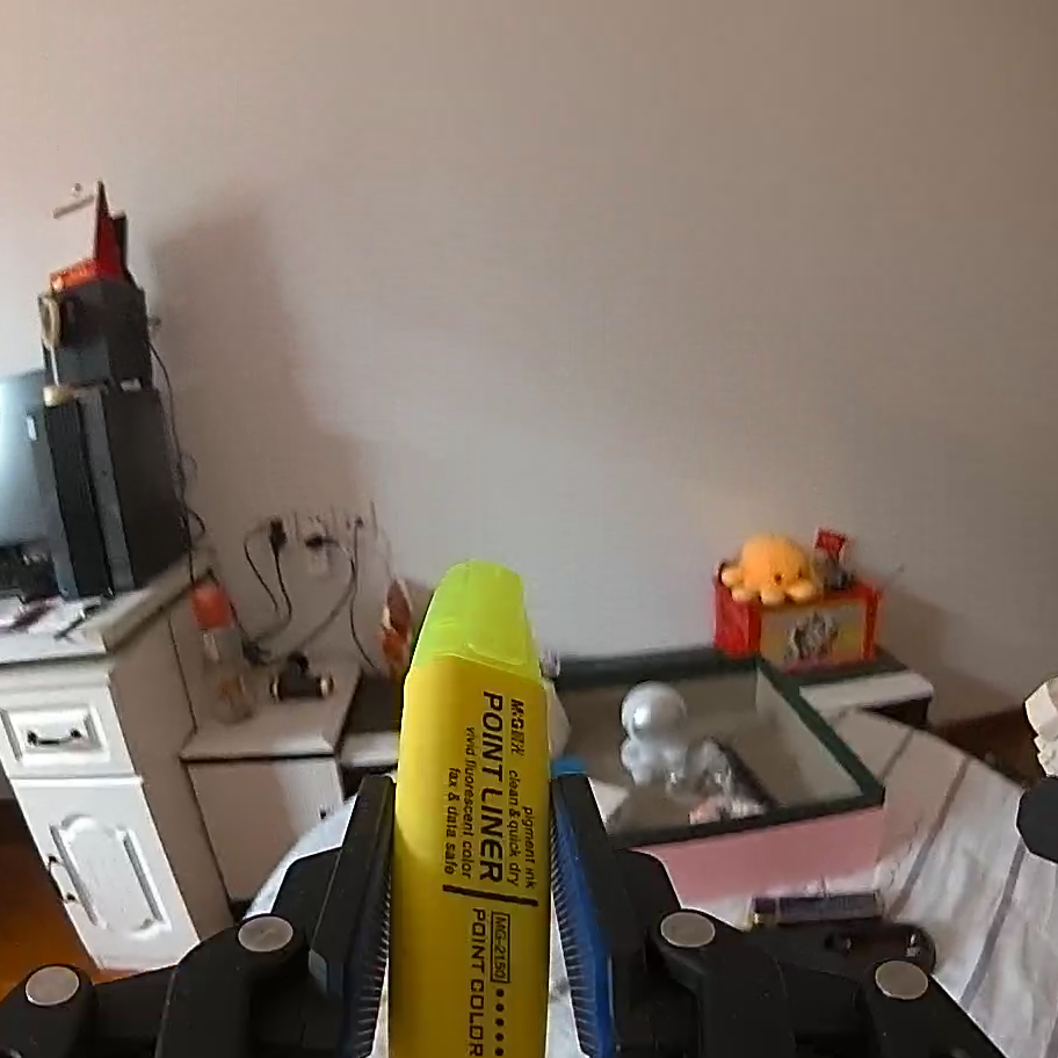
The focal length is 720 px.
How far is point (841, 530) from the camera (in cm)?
147.1
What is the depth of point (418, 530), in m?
1.466
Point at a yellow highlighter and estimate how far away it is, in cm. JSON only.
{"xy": [468, 925], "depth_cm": 9.6}
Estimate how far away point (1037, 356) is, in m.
1.341
